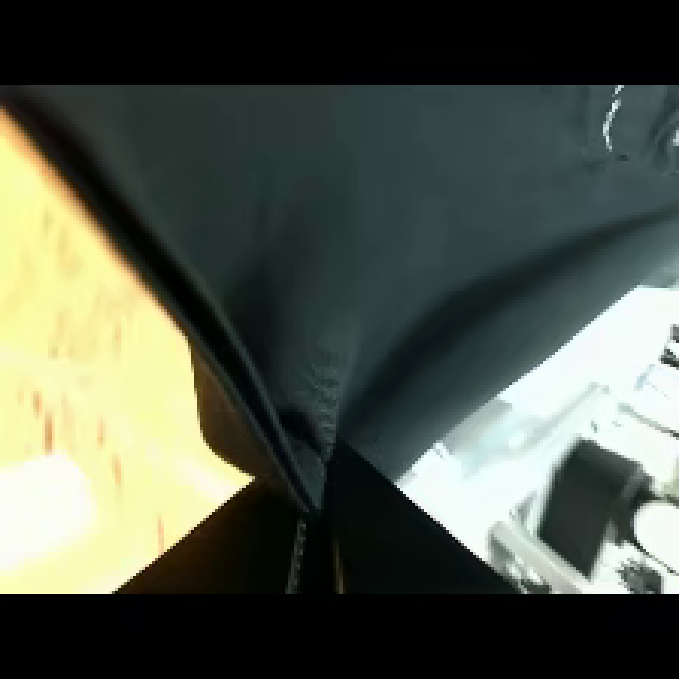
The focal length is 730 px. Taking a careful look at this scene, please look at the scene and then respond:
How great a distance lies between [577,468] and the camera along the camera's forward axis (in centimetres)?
76.0

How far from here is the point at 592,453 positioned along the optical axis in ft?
2.531

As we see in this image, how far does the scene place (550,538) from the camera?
2.402ft

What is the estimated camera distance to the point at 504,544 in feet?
2.322
